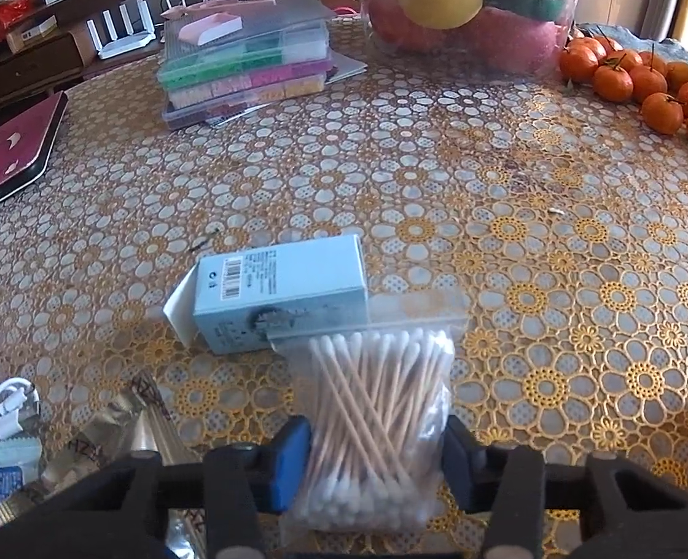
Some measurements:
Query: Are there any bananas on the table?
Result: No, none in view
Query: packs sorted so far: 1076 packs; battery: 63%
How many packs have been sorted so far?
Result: 1076 packs
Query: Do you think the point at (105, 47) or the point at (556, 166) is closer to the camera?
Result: the point at (556, 166)
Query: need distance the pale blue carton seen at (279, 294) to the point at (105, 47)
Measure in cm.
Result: 186.3 cm
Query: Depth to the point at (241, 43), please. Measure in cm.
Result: 31.3 cm
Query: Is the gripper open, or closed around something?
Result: Closed around a bag
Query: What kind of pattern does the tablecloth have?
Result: It has a lace-like pattern of flowers in gold, brown and pale grey.
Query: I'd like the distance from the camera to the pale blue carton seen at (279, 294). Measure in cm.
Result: 17.6 cm
